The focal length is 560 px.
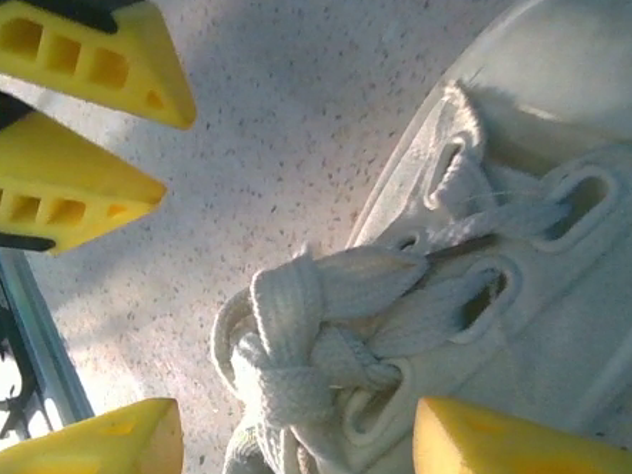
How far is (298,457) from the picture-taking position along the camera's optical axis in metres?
0.14

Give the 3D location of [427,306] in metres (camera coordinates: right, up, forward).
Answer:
(0.027, -0.017, 0.137)

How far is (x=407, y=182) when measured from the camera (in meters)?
0.17

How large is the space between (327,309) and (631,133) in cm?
8.2

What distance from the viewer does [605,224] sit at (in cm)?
13.2

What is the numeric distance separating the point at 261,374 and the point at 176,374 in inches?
7.37

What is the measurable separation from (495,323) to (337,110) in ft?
0.47

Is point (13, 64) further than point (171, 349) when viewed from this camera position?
No

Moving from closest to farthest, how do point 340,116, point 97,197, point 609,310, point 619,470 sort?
point 619,470
point 609,310
point 97,197
point 340,116

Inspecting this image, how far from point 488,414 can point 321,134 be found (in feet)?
0.62

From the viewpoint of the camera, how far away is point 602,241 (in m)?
0.13

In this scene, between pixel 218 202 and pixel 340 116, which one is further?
pixel 218 202

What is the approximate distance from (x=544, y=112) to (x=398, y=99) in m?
0.09

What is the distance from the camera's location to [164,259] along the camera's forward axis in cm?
31.9

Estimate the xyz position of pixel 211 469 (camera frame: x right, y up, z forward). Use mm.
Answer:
(-52, -115, 277)

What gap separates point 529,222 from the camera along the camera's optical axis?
0.440 ft

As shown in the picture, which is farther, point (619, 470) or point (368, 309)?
point (368, 309)

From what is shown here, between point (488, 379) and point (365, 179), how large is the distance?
0.392ft

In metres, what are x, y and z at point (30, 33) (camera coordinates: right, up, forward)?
(-0.076, 0.054, 0.142)

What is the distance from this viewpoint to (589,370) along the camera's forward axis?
139 millimetres

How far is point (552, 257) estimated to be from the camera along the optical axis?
135 mm

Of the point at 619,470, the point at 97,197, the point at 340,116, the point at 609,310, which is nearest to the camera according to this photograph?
the point at 619,470

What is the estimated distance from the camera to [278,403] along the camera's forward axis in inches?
5.19
